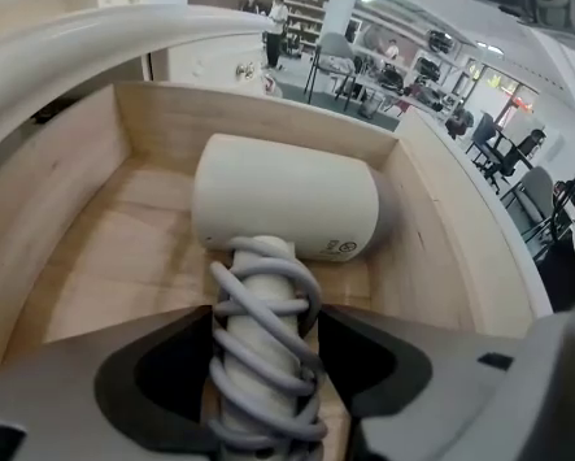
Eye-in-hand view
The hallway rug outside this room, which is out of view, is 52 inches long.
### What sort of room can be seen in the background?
An office or lab-like room

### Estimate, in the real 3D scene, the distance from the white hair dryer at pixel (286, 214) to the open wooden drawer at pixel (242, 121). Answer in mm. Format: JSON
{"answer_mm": 94}

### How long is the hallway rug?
52 inches

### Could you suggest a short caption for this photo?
Gripper reaching for a hair dryer in a drawer

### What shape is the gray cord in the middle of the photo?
It is wound in loose, spiral-like loops.

